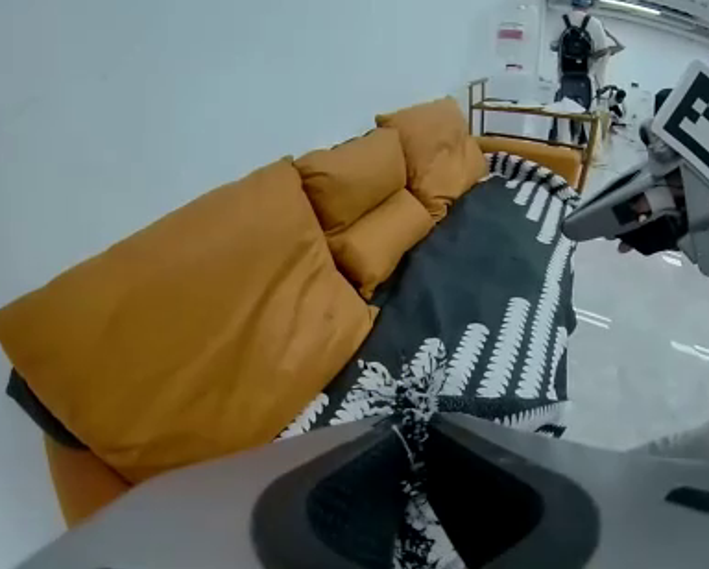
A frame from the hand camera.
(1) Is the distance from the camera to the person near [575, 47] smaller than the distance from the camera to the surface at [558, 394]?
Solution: no
